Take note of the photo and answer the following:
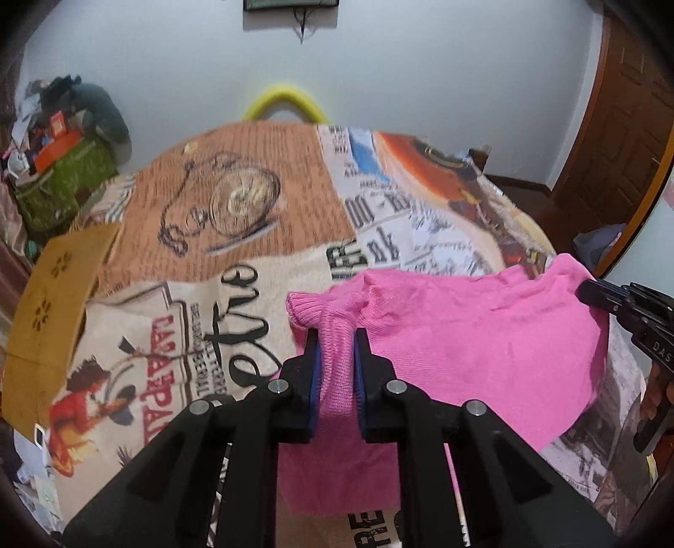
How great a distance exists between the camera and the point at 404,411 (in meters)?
0.068

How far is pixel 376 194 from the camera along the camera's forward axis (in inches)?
14.34

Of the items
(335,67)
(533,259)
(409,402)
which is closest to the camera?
(409,402)

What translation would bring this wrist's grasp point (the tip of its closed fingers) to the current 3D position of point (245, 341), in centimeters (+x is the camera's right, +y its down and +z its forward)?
(-9.0, 3.2, 10.2)

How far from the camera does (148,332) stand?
0.861 ft

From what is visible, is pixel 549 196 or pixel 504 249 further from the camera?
pixel 549 196

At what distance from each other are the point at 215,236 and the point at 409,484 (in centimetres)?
40.0

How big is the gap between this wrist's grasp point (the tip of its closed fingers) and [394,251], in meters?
0.184

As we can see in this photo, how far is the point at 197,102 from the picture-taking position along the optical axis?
90.9cm

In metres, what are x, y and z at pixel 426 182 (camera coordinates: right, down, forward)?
(0.168, -0.170, 0.451)

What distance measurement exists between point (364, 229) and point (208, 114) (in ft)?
3.859

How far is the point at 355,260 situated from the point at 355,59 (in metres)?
1.145

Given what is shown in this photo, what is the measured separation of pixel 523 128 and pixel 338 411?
1.979m

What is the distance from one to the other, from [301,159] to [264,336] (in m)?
0.344

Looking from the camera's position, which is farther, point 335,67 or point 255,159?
point 335,67

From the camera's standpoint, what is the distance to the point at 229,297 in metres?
0.282

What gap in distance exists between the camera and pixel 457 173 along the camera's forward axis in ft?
1.567

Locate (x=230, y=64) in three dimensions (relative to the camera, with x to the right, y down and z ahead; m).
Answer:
(-0.489, -0.934, 0.809)

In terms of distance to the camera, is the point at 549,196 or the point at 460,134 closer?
the point at 460,134

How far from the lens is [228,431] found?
0.062 meters

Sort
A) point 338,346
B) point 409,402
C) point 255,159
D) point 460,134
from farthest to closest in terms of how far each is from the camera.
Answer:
point 460,134 → point 255,159 → point 338,346 → point 409,402

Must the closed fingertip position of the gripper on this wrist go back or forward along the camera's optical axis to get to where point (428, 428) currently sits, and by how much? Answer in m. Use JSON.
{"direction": "back", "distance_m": 0.072}

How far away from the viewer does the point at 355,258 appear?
29.2cm

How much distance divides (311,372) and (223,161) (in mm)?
453

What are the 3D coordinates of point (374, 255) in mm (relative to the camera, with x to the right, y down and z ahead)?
(41, -19, 291)

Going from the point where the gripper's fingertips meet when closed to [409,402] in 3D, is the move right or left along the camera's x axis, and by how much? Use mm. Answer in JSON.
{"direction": "right", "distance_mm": 22}

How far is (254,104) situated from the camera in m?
0.988
